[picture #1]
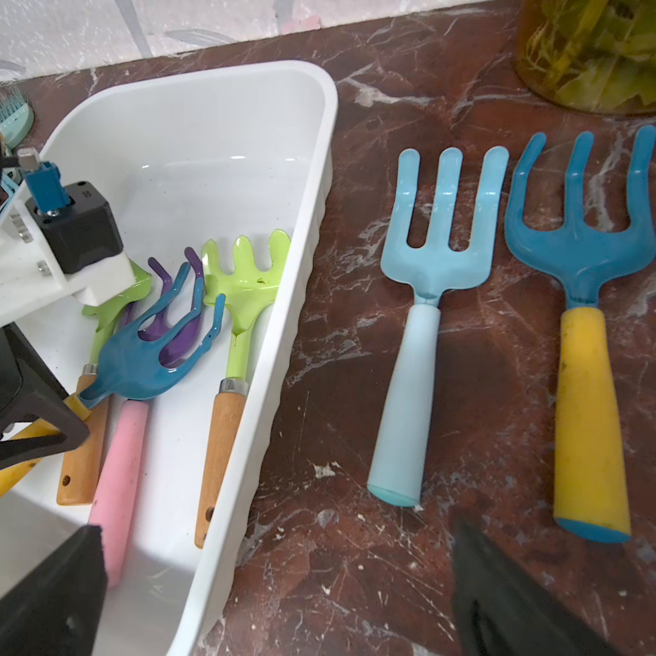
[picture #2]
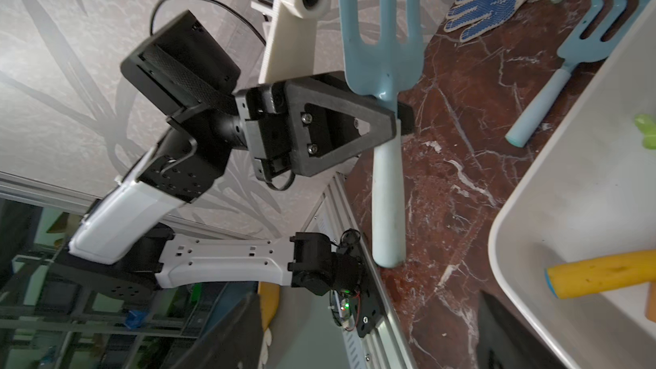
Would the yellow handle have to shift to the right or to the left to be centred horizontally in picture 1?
left

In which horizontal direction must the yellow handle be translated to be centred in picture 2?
left

